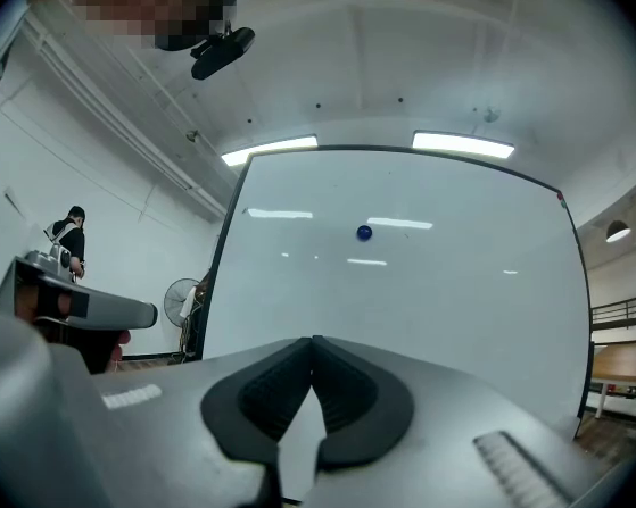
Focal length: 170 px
Tell me how far into the scene the point at (350,248) sits, measured from the camera. [inches]
Answer:
About 13.2 in.
whats closer to the camera the point at (198,256) or the point at (448,202)
Answer:
It's the point at (448,202).
closest to cam between the point at (349,163) and the point at (257,304)?
Answer:
The point at (257,304) is the nearer one.
Straight-line distance, the point at (172,210) to the point at (448,202)? [inches]
Answer:
I get 127.1 in.
Please determine how far apart the point at (350,248) and the point at (349,163) are. [inches]
Answer:
~9.3 in
